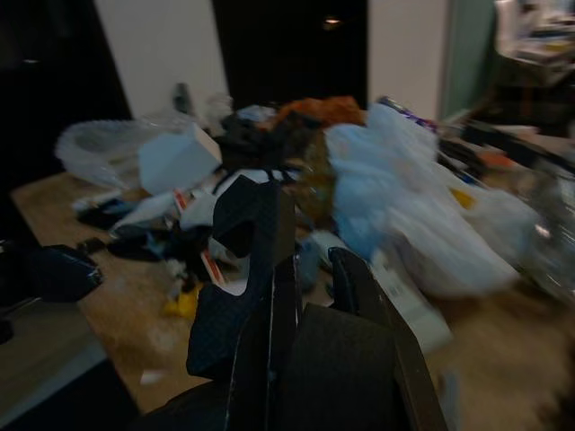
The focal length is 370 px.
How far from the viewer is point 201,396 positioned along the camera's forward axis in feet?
0.247

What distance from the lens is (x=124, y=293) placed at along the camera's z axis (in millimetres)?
394

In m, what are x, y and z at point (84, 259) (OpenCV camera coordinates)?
(-0.139, 0.034, 0.249)

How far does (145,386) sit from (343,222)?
23.7cm

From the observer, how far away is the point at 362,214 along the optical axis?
0.365 metres

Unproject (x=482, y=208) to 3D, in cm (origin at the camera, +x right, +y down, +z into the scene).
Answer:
(18.9, -0.2, 34.8)

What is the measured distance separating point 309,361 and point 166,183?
1.799 feet

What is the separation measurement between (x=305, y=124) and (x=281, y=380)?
71.0 cm

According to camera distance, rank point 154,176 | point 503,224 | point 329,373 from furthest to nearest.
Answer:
point 154,176 > point 503,224 > point 329,373

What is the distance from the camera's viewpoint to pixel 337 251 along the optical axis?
100 millimetres

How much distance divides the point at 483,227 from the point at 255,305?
0.322m

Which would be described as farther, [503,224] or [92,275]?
[503,224]

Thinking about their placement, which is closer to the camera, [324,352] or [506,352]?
[324,352]

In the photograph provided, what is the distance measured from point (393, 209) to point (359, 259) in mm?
254

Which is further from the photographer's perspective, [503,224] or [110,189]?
[110,189]

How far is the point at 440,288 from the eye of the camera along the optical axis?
316 millimetres

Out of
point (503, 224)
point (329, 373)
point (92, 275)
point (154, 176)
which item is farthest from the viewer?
point (154, 176)

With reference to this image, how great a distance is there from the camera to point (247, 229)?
0.123 metres

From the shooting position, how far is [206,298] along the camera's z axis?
0.347 feet

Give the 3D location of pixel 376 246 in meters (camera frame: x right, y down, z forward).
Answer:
(0.085, 0.034, 0.343)

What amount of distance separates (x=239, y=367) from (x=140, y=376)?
27.8 centimetres

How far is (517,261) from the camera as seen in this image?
1.130 ft

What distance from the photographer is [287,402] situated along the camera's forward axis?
57 mm
